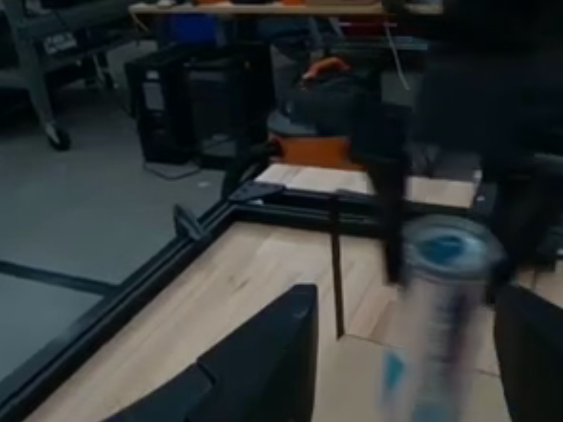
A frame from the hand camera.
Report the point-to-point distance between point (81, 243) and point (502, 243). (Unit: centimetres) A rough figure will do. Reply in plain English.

The actual distance between point (81, 243) and point (502, 243) is close to 252 centimetres.

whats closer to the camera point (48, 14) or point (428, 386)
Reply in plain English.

The nearer to the camera, of point (48, 14) and point (428, 386), is point (428, 386).

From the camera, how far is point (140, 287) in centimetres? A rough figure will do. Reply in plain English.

The range from the camera to point (140, 287) is 71 centimetres.

